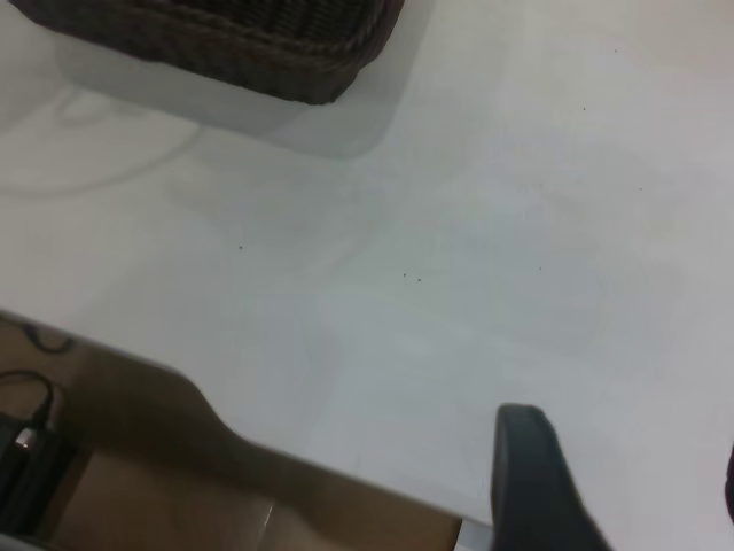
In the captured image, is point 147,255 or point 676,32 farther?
point 676,32

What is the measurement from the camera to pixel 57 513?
121.8 centimetres

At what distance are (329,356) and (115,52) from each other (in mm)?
269

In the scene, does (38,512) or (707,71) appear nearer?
(707,71)

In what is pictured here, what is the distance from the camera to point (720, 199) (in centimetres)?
46.7

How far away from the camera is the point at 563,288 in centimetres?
44.2

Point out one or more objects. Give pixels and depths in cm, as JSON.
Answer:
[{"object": "basket", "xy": [231, 47], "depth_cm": 39.4}]

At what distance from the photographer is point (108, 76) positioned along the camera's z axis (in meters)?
0.490

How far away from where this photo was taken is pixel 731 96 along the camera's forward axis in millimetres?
496

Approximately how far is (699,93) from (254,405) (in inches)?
14.76

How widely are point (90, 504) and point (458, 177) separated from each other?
1031 millimetres

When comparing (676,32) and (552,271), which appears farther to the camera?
(676,32)

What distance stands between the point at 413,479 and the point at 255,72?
0.262 m

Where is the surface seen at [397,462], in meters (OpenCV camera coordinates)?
(0.021, 0.104, 0.402)

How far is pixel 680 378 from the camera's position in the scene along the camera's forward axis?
1.389ft

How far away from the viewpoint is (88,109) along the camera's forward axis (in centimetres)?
48.0

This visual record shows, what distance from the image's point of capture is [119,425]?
1.262m

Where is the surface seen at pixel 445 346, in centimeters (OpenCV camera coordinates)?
(5.2, 4.0, 42.7)
